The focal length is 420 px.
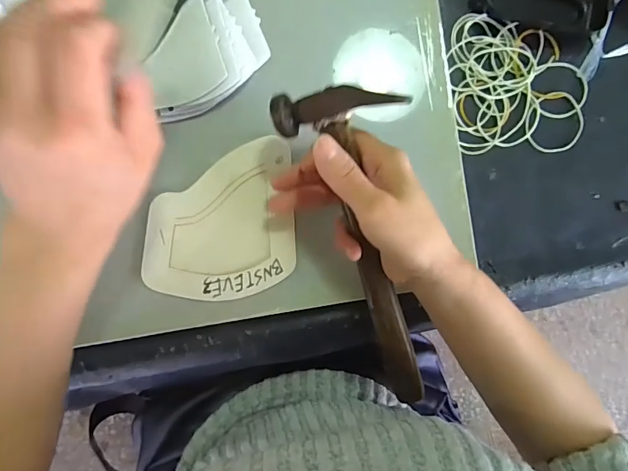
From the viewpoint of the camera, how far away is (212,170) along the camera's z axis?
0.333 m

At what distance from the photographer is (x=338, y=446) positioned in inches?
9.61

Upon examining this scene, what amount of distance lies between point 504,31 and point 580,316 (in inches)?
40.43

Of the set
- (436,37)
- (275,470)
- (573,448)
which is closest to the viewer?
(275,470)

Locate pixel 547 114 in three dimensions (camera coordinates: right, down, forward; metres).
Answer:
(0.207, -0.107, 0.357)

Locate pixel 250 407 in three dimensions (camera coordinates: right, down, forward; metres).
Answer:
(-0.060, 0.164, 0.406)

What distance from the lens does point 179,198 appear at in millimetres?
332

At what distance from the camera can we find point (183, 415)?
43.9 centimetres

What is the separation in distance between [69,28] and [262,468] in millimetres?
235

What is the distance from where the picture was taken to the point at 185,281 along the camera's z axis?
13.00 inches

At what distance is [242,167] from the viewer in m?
0.333

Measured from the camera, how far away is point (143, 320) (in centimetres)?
34.2

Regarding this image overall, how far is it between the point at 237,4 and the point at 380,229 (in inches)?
8.61

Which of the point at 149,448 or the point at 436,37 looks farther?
the point at 149,448

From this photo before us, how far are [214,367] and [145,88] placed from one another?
0.239m

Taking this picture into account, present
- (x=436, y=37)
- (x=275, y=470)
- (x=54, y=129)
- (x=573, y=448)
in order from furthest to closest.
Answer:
(x=436, y=37) > (x=573, y=448) > (x=275, y=470) > (x=54, y=129)

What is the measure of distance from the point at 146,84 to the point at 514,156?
295 millimetres

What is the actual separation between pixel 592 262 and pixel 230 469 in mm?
337

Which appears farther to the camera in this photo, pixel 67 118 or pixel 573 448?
pixel 573 448

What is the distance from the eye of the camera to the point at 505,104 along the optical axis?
35.9 cm

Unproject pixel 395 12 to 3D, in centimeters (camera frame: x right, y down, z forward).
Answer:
(6.8, -18.3, 34.0)

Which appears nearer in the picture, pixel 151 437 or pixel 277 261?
pixel 277 261

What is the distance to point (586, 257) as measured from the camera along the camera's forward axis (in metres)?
0.359
